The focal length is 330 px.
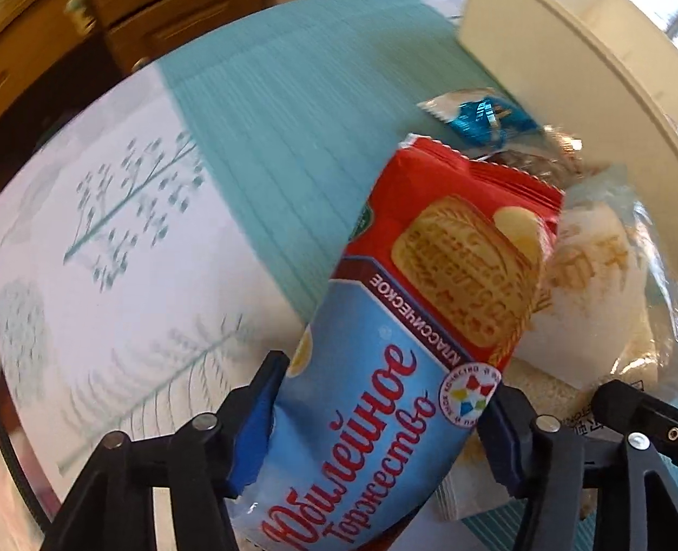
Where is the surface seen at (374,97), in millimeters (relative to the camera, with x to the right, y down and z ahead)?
(18, -103, 174)

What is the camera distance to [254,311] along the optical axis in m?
0.141

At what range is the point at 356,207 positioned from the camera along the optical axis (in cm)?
15.5

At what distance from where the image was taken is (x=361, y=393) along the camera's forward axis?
7.7 centimetres

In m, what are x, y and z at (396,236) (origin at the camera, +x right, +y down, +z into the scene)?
(0.014, -0.009, 0.079)

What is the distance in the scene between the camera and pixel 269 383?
9.2 cm

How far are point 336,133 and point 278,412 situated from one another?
0.139m

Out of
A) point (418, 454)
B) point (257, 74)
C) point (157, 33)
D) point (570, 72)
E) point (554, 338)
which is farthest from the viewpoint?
point (157, 33)

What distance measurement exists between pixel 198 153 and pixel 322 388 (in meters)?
0.143

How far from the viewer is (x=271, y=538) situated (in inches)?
3.08

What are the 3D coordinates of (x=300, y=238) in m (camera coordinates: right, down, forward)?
(-0.017, -0.017, 0.150)

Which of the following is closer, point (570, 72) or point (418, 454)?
point (418, 454)

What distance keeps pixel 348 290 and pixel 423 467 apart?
1.98 inches

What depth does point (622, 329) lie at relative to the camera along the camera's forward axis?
0.093 meters

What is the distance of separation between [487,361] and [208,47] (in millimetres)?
253

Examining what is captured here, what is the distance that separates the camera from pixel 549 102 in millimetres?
161

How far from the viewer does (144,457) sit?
0.063 metres

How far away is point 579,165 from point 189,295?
0.756 ft

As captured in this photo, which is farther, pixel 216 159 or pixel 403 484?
pixel 216 159

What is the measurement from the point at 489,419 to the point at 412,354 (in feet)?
0.100

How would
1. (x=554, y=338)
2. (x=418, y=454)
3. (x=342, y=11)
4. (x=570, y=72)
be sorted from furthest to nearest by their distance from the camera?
(x=342, y=11) → (x=570, y=72) → (x=554, y=338) → (x=418, y=454)

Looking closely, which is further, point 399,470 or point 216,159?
point 216,159

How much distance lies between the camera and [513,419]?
0.070 m
